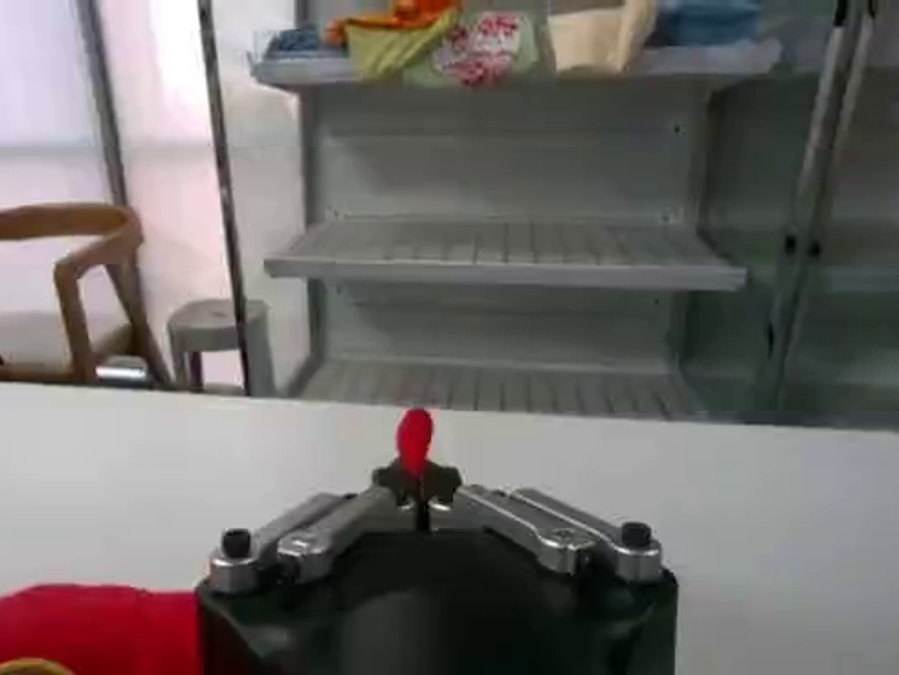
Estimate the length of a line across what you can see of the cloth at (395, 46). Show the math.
True span ~ 16.1 cm
Opposite edges: (349, 53), (439, 40)
Span in pixels = sqrt((439 - 349)**2 + (53 - 40)**2) = 91 px
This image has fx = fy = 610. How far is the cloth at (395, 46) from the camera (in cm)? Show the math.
Distance from the camera = focal length * true span / span in pixels = 610 * 16.1 / 91 = 107.9 cm
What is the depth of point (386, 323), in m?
1.60
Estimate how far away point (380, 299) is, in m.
1.58
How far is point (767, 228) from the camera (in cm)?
103.1
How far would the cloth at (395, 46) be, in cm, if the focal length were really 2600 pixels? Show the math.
Distance from the camera = focal length * true span / span in pixels = 2600 * 16.1 / 91 = 460.0 cm
